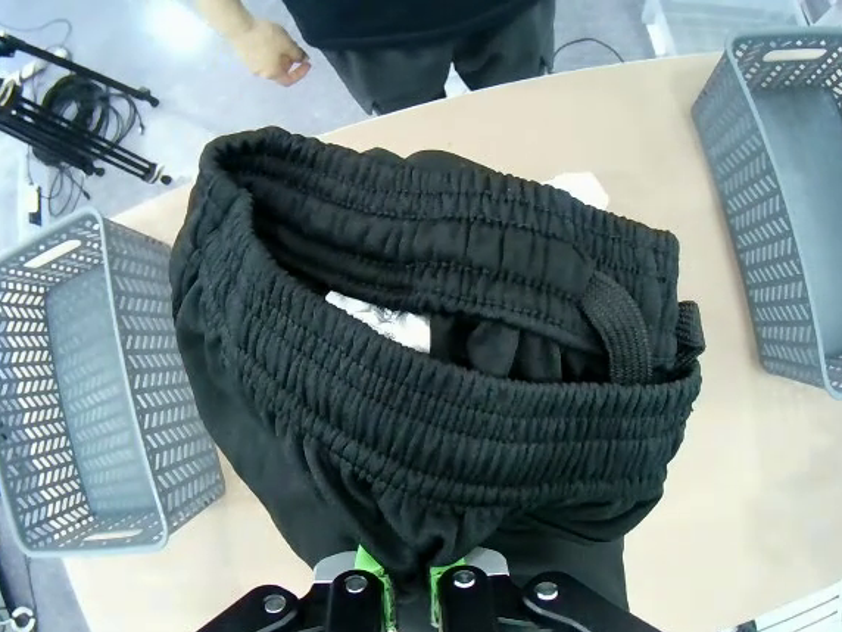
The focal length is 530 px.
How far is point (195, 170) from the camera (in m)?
1.45
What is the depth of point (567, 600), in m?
0.10
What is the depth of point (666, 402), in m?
0.12
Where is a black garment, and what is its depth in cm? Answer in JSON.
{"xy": [523, 441], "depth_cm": 11.1}
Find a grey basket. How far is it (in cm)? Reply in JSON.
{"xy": [785, 111], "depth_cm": 41.2}
